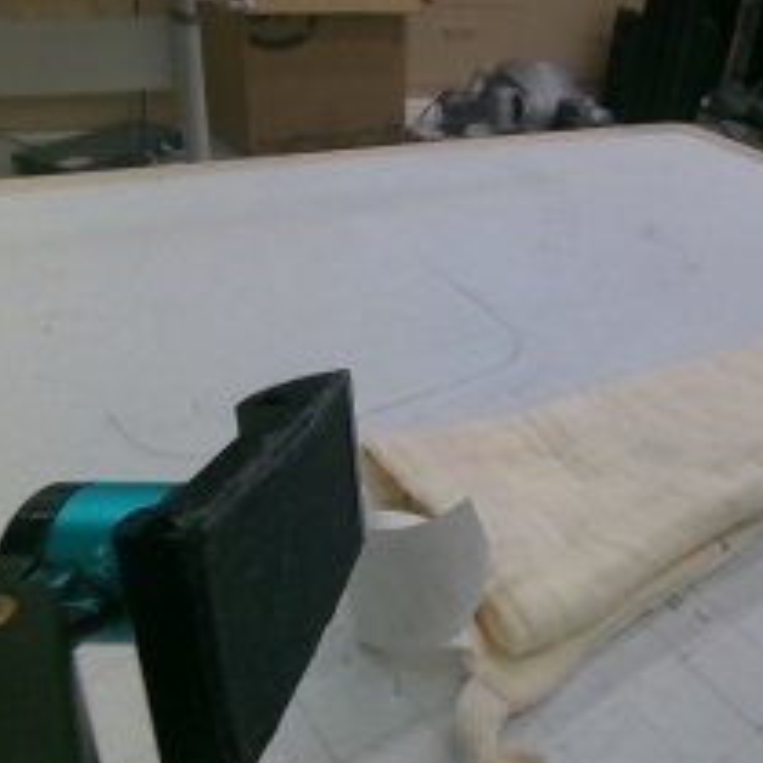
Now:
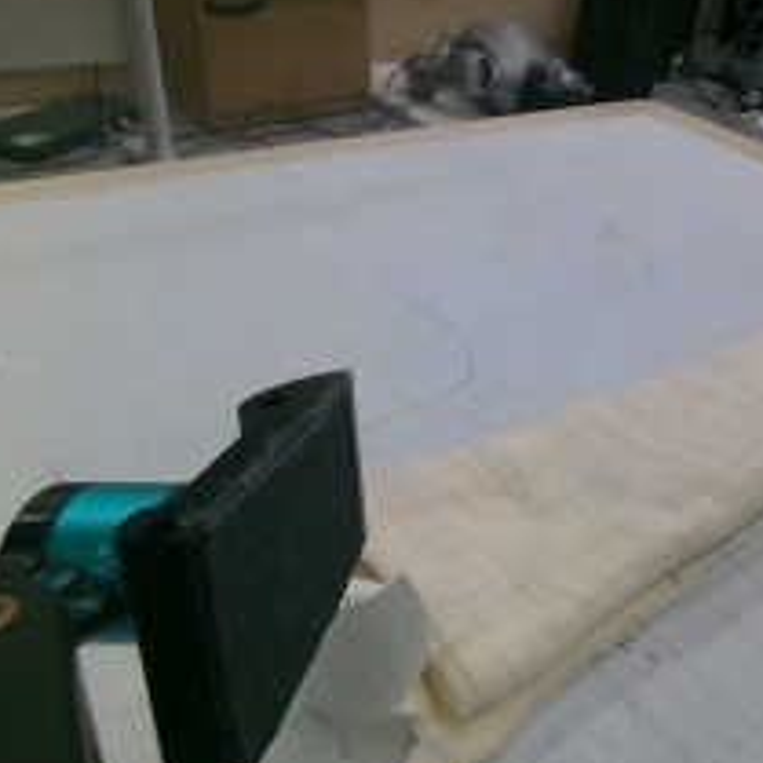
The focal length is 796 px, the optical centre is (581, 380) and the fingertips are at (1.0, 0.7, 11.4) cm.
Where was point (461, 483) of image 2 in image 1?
[513, 443]
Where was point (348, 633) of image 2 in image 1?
[406, 553]
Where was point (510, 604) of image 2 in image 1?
[562, 554]
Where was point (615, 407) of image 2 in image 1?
[661, 382]
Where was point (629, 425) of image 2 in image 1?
[677, 398]
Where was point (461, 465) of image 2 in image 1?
[512, 427]
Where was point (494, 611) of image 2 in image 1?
[546, 559]
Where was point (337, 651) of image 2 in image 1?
[395, 574]
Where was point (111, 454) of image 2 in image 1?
[168, 408]
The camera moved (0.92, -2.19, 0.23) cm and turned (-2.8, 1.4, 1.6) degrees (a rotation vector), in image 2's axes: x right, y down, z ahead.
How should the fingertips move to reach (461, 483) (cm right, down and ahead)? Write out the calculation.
In image 1: (513, 443)
Lens distortion: small
With the camera's turn undone = (513, 443) rotated by (2.8, -1.4, -1.6) degrees = (495, 406)
Disparity in y = 406 - 483 = -77 px
Pixels from centre = 406 - 380 = 26 px
Depth = (focal length * move down - pixels from centre * move ahead) / disparity = (796 * (-2.19) - 26 * 0.23) / (-77) = (-1743.24 - 5.98) / (-77) = -1749.22 / (-77) = 22.7 cm
Right of the camera = (x - centre x) * depth / focal length = (461 - 581) * 22.7 / 796 = -3.4 cm
Down from the camera = (y - centre y) * depth / focal length = (483 - 380) * 22.7 / 796 = 2.9 cm
Offset = (right, down, depth) - fingertips = (-3.4, 2.9, 22.7) - (1.0, 0.7, 11.4) = (-4.4, 2.2, 11.3) cm
Between the fingers? no
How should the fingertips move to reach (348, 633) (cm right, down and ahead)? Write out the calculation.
In image 1: (406, 553)
Lens distortion: small
With the camera's turn undone = (406, 553) rotated by (2.8, -1.4, -1.6) degrees = (392, 519)
Disparity in y = 519 - 633 = -114 px
Pixels from centre = 519 - 380 = 139 px
Depth = (focal length * move down - pixels from centre * move ahead) / disparity = (796 * (-2.19) - 139 * 0.23) / (-114) = (-1743.24 - 31.97) / (-114) = -1775.21 / (-114) = 15.6 cm
Right of the camera = (x - centre x) * depth / focal length = (348 - 581) * 15.6 / 796 = -4.6 cm
Down from the camera = (y - centre y) * depth / focal length = (633 - 380) * 15.6 / 796 = 5.0 cm
Offset = (right, down, depth) - fingertips = (-4.6, 5.0, 15.6) - (1.0, 0.7, 11.4) = (-5.6, 4.3, 4.2) cm
Between the fingers? no
